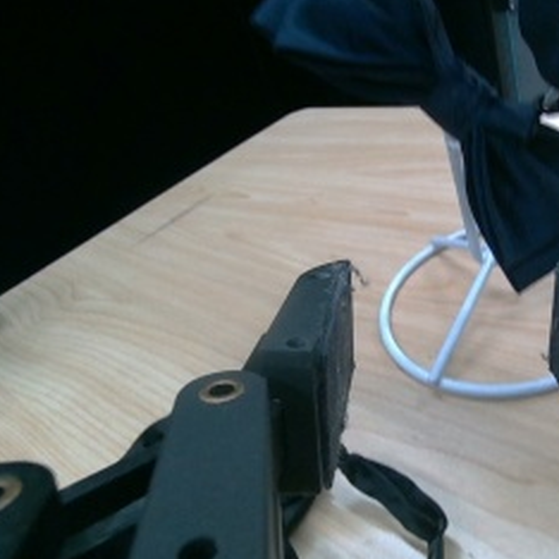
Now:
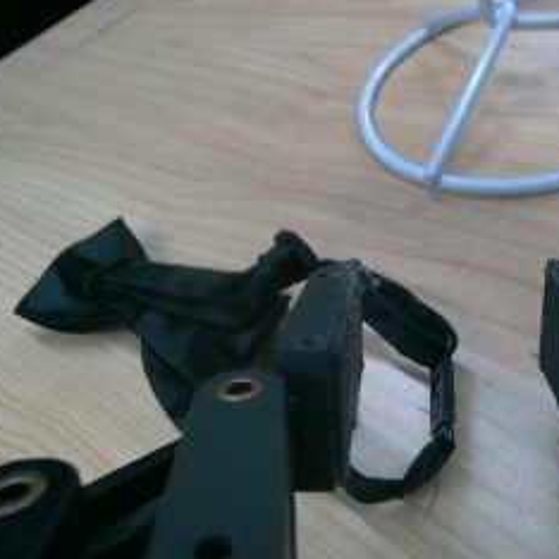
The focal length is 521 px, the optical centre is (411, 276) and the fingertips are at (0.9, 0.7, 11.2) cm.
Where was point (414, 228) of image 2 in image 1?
[419, 421]
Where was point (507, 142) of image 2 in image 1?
[492, 350]
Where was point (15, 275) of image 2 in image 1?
[101, 441]
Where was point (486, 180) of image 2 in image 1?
[475, 383]
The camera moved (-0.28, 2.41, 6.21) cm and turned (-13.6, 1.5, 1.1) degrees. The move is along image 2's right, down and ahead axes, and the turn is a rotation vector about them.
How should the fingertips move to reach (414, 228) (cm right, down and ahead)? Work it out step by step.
In image 1: (419, 421)
Lens distortion: small
With the camera's turn undone = (419, 421) rotated by (13.6, -1.5, -1.1) degrees = (407, 294)
Shift in y = 294 - 228 = 66 px
Pixels from centre = 294 - 276 = 18 px
Depth = (focal length * move down - pixels from centre * move ahead) / shift = (521 * 2.41 - 18 * 6.21) / 66 = (1255.61 - 111.78) / 66 = 1143.83 / 66 = 17.3 cm
Right of the camera = (x - centre x) * depth / focal length = (414 - 411) * 17.3 / 521 = 0.1 cm
Down from the camera = (y - centre y) * depth / focal length = (228 - 276) * 17.3 / 521 = -1.6 cm
From the fingertips = (right, down, depth) - fingertips = (0.1, -1.6, 17.3) - (0.9, 0.7, 11.2) = (-0.8, -2.3, 6.1) cm
Is that point where the fingertips would close? no
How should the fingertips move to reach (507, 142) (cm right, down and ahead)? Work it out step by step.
In image 1: (492, 350)
Lens distortion: small
With the camera's turn undone = (492, 350) rotated by (13.6, -1.5, -1.1) degrees = (478, 224)
Shift in y = 224 - 142 = 82 px
Pixels from centre = 224 - 276 = -52 px
Depth = (focal length * move down - pixels from centre * move ahead) / shift = (521 * 2.41 - (-52) * 6.21) / 82 = (1255.61 - (-322.92)) / 82 = 1578.53 / 82 = 19.3 cm
Right of the camera = (x - centre x) * depth / focal length = (507 - 411) * 19.3 / 521 = 3.6 cm
Down from the camera = (y - centre y) * depth / focal length = (142 - 276) * 19.3 / 521 = -5.0 cm
From the fingertips = (right, down, depth) - fingertips = (3.6, -5.0, 19.3) - (0.9, 0.7, 11.2) = (2.7, -5.7, 8.1) cm
Is that point where the fingertips would close? no
